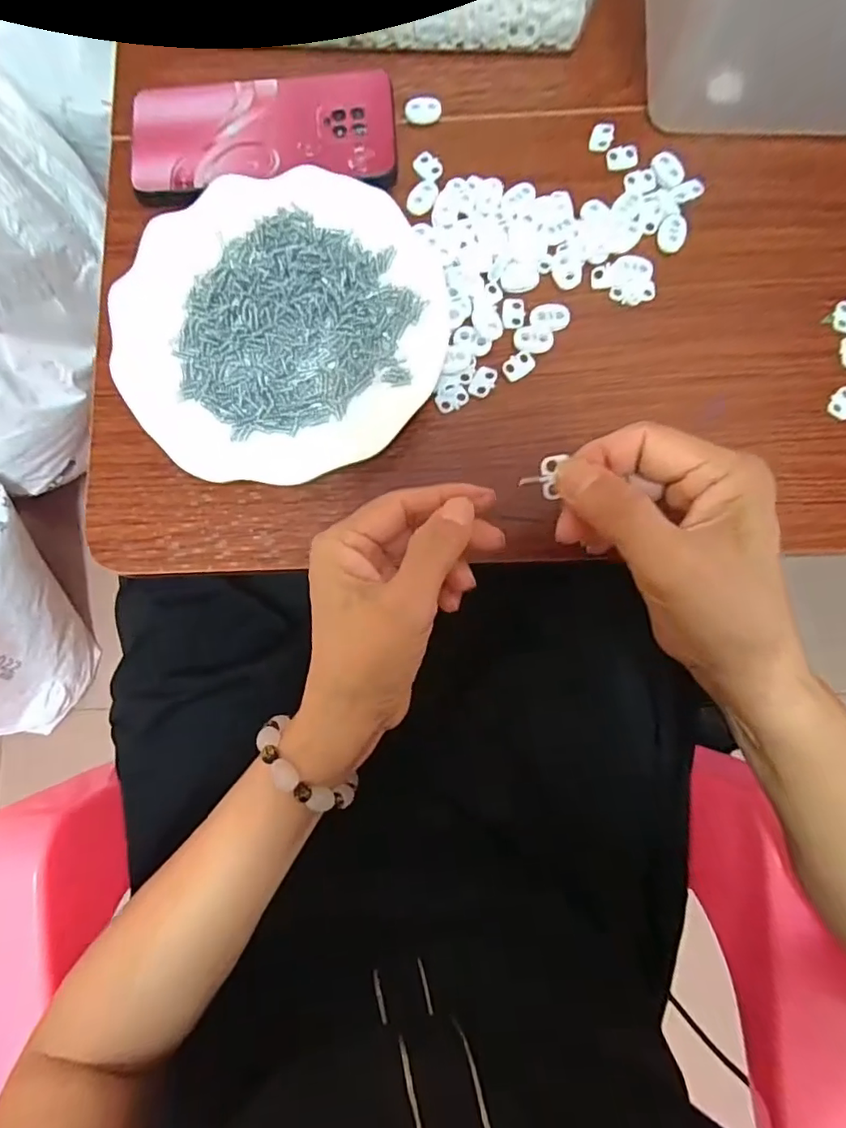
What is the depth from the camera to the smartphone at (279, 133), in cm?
35.1
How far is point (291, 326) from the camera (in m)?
0.308
